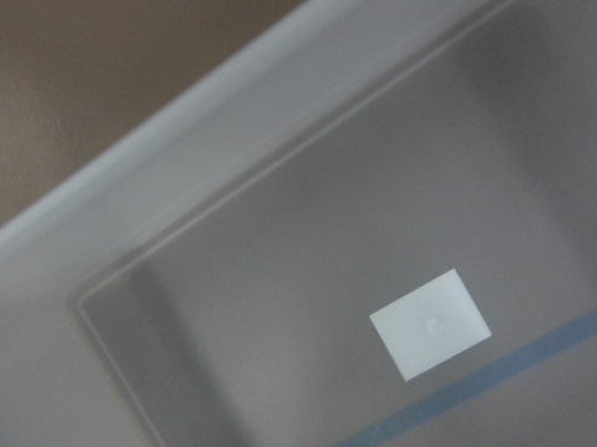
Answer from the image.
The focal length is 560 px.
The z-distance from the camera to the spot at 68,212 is 20.0 centimetres.
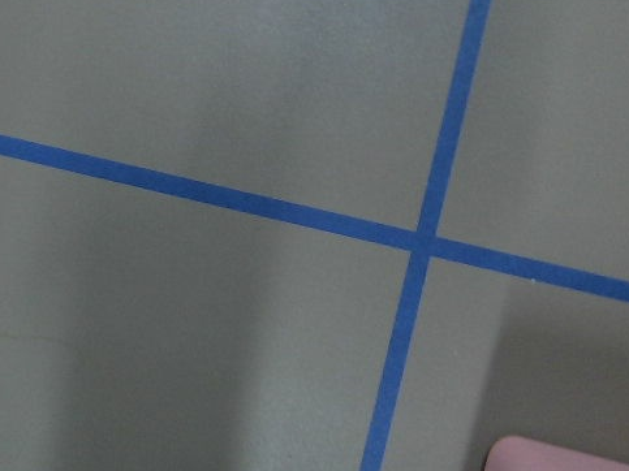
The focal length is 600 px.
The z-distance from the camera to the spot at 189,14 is 29.4 centimetres.
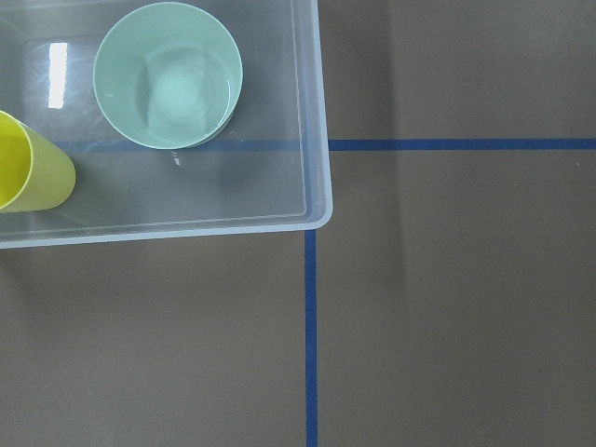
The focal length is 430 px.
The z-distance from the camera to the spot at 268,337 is 38.4 centimetres.
